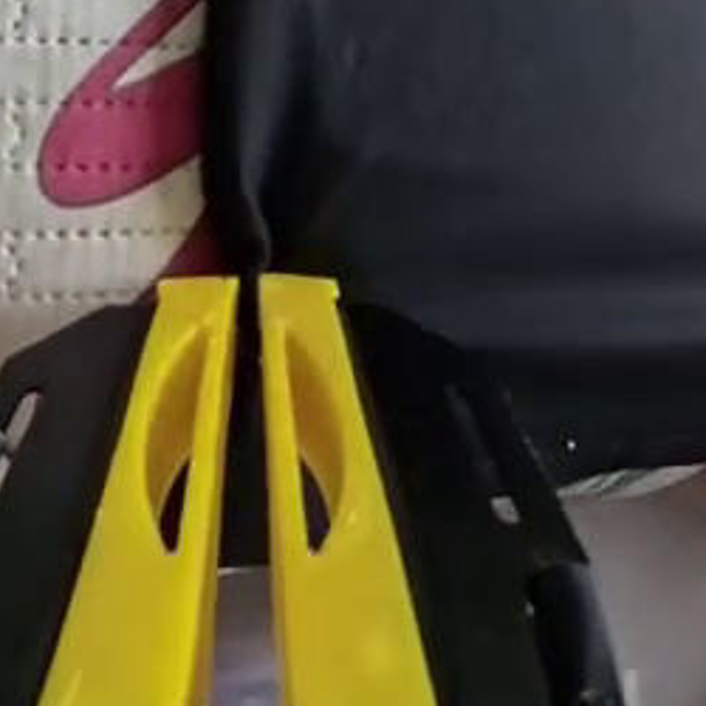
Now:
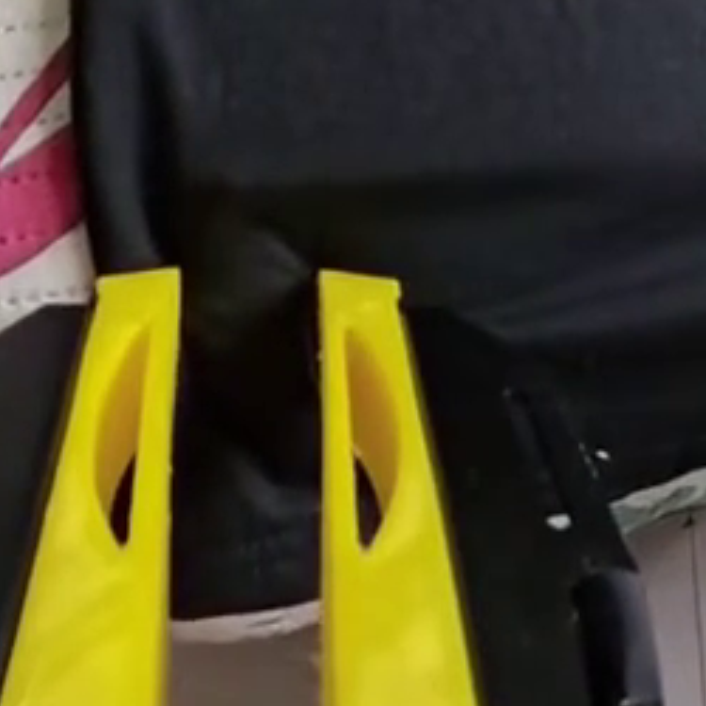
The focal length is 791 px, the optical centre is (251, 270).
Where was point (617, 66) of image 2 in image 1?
[657, 125]
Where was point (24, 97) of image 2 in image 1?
[148, 15]
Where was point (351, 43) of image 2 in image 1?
[467, 48]
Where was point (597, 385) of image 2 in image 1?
[587, 392]
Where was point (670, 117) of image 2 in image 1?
[686, 179]
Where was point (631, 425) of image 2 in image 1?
[598, 429]
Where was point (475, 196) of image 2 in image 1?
[543, 214]
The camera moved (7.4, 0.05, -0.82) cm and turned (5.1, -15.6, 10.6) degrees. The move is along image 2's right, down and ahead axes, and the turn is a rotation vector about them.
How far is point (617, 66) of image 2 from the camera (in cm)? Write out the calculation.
Same point in image 1: (657, 125)
Lens distortion: too large to triangulate
Depth ≈ 19.3 cm
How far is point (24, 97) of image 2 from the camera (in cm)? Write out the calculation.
Same point in image 1: (148, 15)
Lens distortion: too large to triangulate
Depth ≈ 19.1 cm
